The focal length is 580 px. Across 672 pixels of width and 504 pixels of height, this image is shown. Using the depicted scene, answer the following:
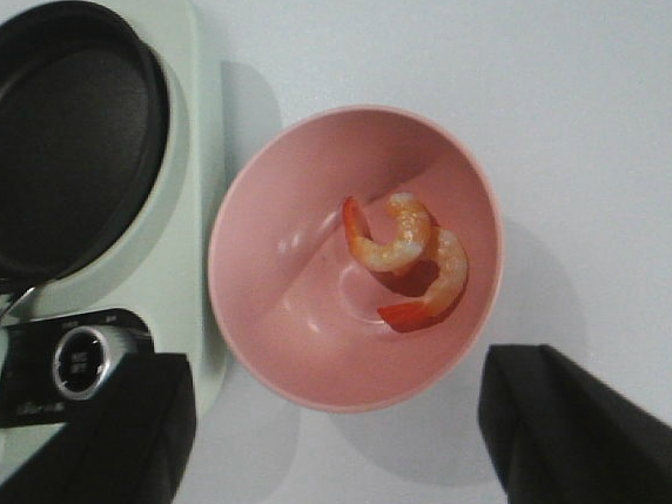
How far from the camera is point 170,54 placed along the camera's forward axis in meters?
0.310

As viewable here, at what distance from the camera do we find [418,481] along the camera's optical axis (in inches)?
10.93

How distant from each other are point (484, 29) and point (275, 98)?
0.125 meters

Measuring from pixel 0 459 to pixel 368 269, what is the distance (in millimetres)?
207

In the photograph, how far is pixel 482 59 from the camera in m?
0.310

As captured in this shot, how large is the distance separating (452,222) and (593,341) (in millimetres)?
82

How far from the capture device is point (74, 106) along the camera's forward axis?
331mm

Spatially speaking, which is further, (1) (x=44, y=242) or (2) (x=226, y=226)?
(1) (x=44, y=242)

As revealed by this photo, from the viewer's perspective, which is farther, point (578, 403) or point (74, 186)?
point (74, 186)

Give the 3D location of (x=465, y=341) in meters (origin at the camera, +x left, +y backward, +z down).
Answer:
(-0.049, -0.223, 0.034)

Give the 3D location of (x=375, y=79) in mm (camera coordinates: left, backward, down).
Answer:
(-22, -326, -98)

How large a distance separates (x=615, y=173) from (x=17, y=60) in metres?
0.336

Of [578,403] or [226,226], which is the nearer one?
[578,403]

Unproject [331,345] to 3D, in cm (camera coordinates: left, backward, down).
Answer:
(0.2, -27.7, 4.5)

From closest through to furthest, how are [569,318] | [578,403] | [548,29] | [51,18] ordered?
[578,403]
[569,318]
[548,29]
[51,18]

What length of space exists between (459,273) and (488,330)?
1.60 inches

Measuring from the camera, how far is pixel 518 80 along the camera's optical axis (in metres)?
0.301

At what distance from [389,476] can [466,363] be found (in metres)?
0.066

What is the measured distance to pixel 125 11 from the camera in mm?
331

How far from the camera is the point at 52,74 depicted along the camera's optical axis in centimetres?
34.2

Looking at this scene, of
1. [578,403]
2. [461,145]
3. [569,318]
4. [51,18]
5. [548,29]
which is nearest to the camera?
[578,403]

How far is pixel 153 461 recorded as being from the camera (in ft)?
0.266

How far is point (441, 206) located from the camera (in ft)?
0.892
